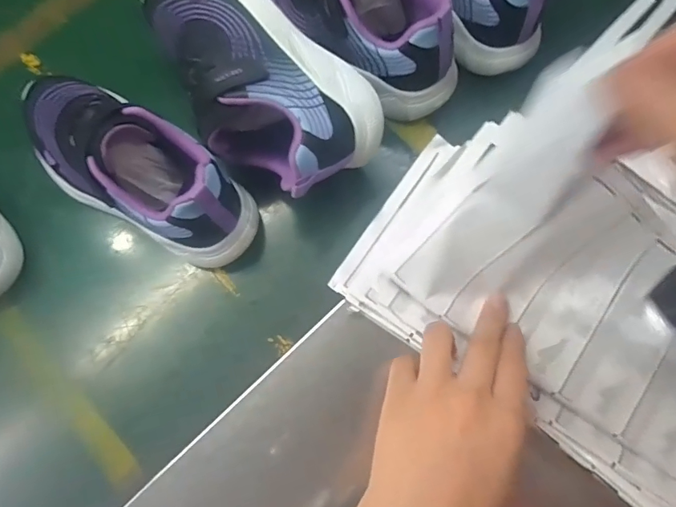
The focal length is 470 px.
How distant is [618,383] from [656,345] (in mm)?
37

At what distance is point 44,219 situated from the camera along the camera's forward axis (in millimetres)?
405

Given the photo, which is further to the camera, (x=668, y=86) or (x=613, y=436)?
(x=613, y=436)

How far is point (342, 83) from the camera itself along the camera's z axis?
1.088ft

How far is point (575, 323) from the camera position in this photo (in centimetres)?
31.6

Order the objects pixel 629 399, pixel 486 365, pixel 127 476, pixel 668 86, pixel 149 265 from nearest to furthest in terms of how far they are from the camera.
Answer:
pixel 668 86 < pixel 486 365 < pixel 629 399 < pixel 127 476 < pixel 149 265

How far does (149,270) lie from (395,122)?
0.281 metres

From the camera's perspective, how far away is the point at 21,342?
391 mm

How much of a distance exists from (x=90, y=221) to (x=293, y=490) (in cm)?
30.2

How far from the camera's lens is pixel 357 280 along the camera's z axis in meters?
0.336

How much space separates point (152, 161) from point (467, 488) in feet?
0.944

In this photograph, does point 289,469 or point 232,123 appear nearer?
point 289,469

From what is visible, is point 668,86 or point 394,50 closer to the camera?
point 668,86

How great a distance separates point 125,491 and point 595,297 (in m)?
0.360

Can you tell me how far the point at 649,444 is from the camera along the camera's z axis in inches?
11.42

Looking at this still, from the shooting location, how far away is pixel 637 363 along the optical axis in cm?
30.6

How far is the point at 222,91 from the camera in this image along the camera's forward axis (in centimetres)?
31.5

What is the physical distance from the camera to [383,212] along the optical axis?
35.6cm

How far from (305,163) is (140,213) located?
11.7cm

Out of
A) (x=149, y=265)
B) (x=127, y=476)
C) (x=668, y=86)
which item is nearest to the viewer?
(x=668, y=86)

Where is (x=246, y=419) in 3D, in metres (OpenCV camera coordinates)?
(-0.064, 0.116, 0.319)

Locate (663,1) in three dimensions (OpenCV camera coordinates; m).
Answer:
(0.256, -0.198, 0.386)

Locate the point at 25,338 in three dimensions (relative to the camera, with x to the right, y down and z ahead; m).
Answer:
(-0.271, 0.073, 0.392)
